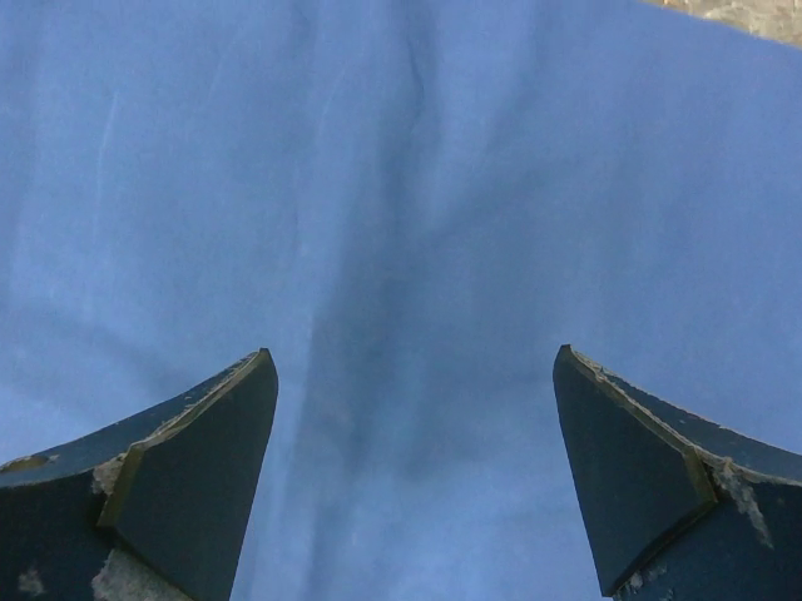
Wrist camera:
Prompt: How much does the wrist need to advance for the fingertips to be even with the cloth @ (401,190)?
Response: About 7.4 centimetres.

